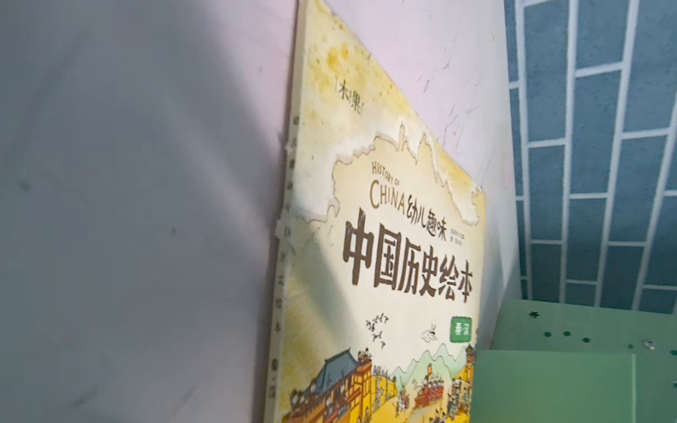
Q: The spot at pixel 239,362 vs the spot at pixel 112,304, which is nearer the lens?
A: spot at pixel 112,304
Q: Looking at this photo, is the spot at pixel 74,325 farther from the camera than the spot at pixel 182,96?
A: No
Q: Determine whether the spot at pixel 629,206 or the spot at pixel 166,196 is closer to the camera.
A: spot at pixel 166,196
